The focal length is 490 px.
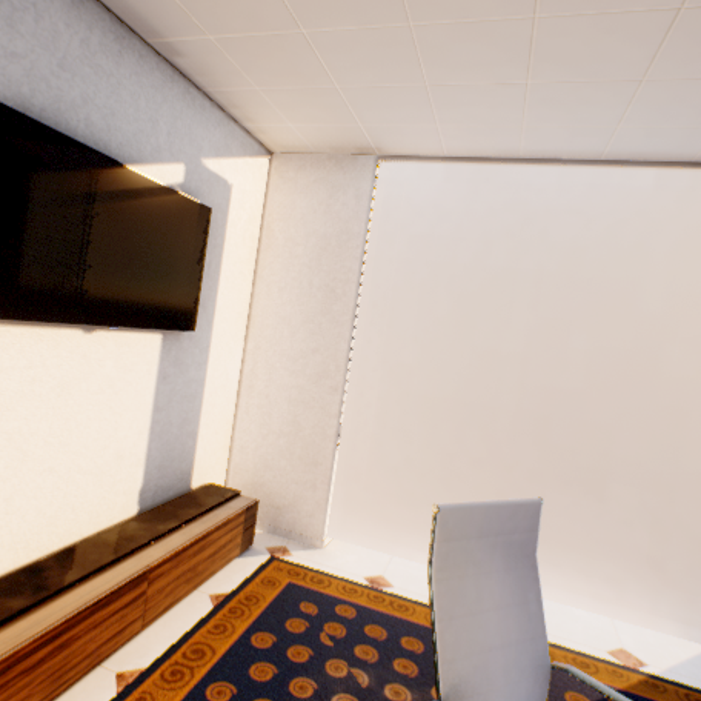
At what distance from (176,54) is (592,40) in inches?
79.9

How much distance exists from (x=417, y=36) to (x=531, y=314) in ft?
192

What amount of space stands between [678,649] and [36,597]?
363 centimetres

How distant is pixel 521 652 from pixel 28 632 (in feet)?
5.90

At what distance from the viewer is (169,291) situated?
2.86m

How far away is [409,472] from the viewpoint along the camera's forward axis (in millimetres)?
60838

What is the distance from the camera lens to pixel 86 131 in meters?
2.23

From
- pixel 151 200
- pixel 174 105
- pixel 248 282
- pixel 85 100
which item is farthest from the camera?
pixel 248 282

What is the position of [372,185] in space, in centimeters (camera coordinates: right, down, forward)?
(16, -125, 368)

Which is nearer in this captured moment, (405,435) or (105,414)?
(105,414)

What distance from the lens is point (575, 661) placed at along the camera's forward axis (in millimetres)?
2861

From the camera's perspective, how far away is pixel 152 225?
8.65 ft

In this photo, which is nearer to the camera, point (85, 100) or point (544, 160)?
point (85, 100)

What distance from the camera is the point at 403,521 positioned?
200 ft

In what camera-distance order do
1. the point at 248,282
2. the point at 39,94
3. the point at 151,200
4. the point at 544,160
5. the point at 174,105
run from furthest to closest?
1. the point at 248,282
2. the point at 544,160
3. the point at 174,105
4. the point at 151,200
5. the point at 39,94

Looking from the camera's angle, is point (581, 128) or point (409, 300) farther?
point (409, 300)

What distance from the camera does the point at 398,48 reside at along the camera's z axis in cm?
227

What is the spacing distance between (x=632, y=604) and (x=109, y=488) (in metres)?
3.65

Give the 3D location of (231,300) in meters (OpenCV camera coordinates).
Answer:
(-0.91, -0.38, 3.69)

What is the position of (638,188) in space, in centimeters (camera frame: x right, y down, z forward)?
(209, -119, 364)

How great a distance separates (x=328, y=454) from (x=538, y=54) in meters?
2.82

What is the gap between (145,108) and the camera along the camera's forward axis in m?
2.55

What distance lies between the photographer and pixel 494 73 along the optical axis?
2.38 meters
